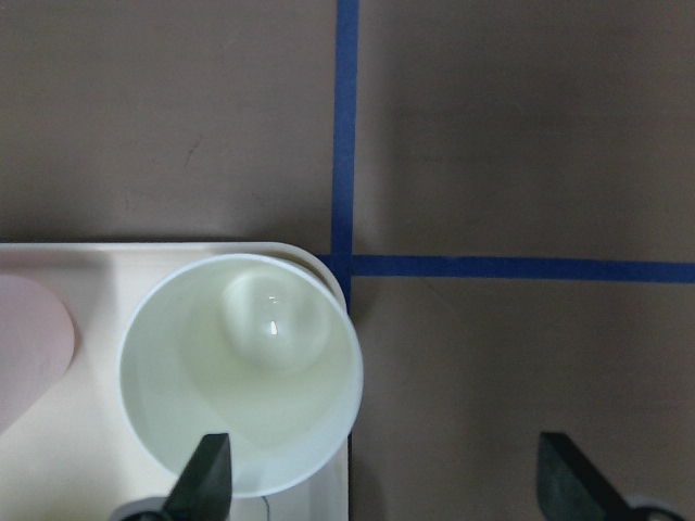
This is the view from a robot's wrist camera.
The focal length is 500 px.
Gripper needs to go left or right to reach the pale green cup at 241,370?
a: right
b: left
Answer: b
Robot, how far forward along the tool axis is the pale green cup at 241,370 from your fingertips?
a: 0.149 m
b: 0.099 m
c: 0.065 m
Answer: c
